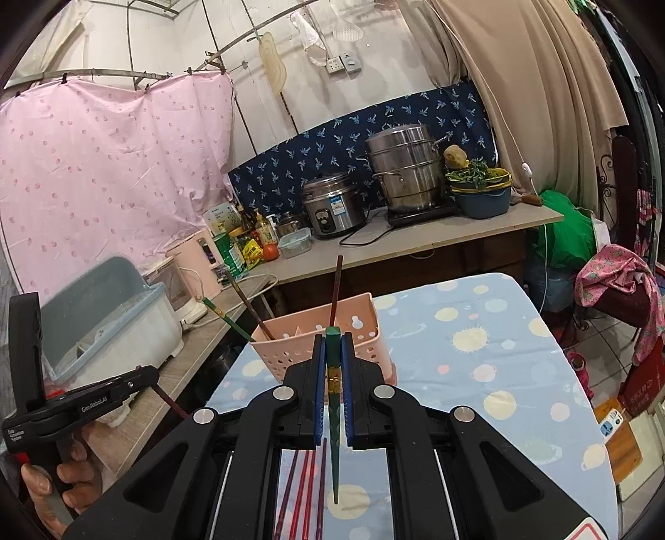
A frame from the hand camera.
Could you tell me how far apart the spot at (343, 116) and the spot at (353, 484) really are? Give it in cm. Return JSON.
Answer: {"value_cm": 135.7}
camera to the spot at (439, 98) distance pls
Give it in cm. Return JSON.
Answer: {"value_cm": 94.8}
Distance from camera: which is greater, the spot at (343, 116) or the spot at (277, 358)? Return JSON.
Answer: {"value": "spot at (343, 116)"}
